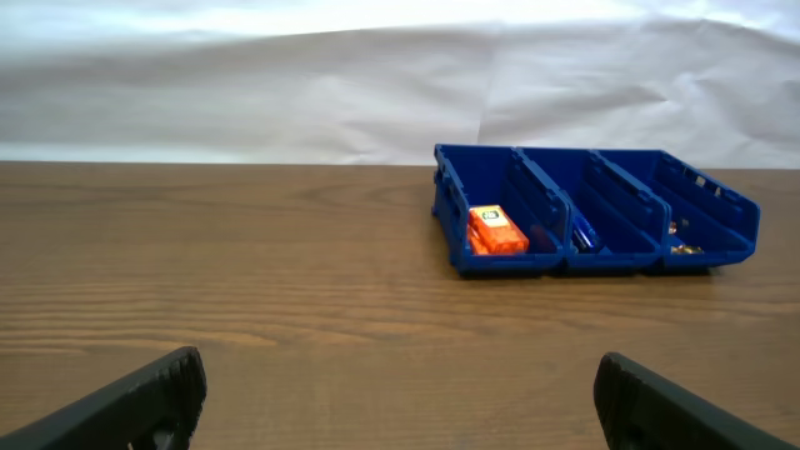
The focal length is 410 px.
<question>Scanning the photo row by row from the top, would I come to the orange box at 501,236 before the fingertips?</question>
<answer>yes</answer>
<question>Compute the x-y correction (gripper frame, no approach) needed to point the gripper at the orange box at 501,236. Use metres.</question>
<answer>0.088 metres right; 0.108 metres down</answer>
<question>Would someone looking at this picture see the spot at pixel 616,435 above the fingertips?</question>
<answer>no</answer>
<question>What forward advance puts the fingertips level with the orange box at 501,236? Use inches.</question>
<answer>~10.9 inches</answer>
